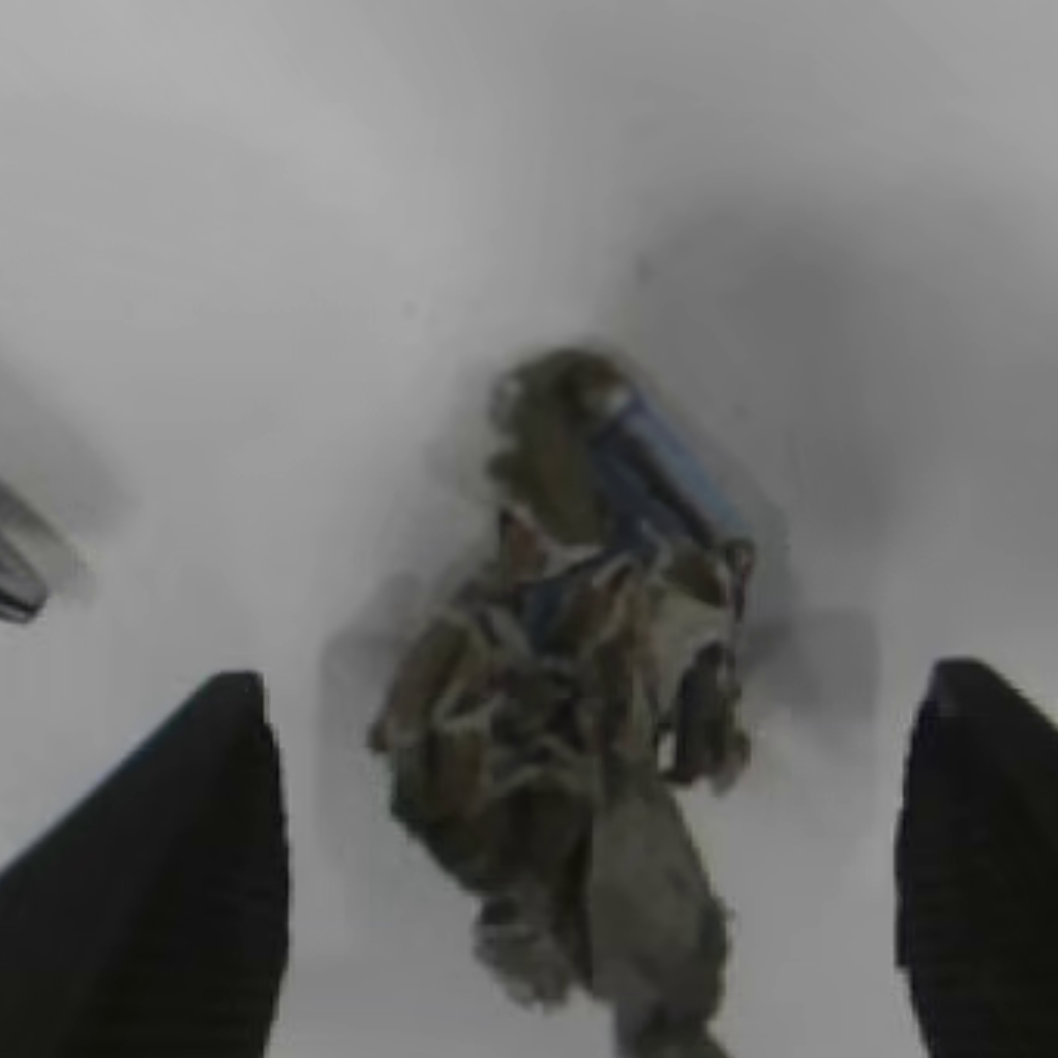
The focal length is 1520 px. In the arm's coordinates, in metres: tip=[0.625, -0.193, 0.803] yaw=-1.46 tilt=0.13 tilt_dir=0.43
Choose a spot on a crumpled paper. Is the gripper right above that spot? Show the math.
Crumpled paper: pixel (532, 761)
Where the gripper would land: (583, 710)
Gap right in the image ~ -0.004 m
Gap up in the image ~ 0.002 m
Image right, in the arm's axes = (cos(yaw), sin(yaw)) = (cos(-1.46), sin(-1.46)) = (0.111, -0.994)
Image up, in the arm's axes = (-sin(yaw), cos(yaw)) = (0.994, 0.111)
Move = gap right * image right + gap up * image up = -0.004 * (0.111, -0.994) + 0.002 * (0.994, 0.111) = (0.002, 0.004) m
New position = tip + move = (0.625, -0.193) + (0.002, 0.004) = (0.627, -0.189) m
Length of the move = sqrt(0.002**2 + 0.004**2) = 0.004 m
Lined up (within 0.02 m)? 0.004 < 0.02, so yes
